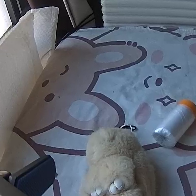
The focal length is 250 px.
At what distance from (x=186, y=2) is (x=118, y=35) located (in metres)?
0.20

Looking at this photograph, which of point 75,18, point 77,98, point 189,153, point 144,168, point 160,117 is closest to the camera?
point 144,168

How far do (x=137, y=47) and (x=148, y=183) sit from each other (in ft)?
1.21

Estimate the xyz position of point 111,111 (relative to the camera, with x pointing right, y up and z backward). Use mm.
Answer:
(27, -27, -486)

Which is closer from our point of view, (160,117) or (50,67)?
(160,117)

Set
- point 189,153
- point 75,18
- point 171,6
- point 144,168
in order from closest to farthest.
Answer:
point 144,168 < point 189,153 < point 171,6 < point 75,18

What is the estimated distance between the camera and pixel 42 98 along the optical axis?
1.808 ft

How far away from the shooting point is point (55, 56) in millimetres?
646

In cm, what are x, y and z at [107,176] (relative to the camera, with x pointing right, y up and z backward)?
(1.0, -10.7, -32.8)

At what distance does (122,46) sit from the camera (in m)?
0.62

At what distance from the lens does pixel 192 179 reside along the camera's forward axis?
0.36 metres

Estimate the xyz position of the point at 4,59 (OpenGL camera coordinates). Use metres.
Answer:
(-0.186, 0.074, -0.465)

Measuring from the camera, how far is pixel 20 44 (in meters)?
0.51

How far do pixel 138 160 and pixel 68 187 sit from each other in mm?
132

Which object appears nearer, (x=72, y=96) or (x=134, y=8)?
(x=72, y=96)

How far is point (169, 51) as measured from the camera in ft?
1.90

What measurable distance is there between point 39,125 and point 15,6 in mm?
369

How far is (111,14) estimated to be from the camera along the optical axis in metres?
0.66

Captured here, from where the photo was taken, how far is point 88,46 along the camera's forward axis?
643 millimetres

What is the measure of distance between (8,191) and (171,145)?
355 mm

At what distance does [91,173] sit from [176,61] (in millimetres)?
342

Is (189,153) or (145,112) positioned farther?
(145,112)

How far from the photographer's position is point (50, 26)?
591 mm
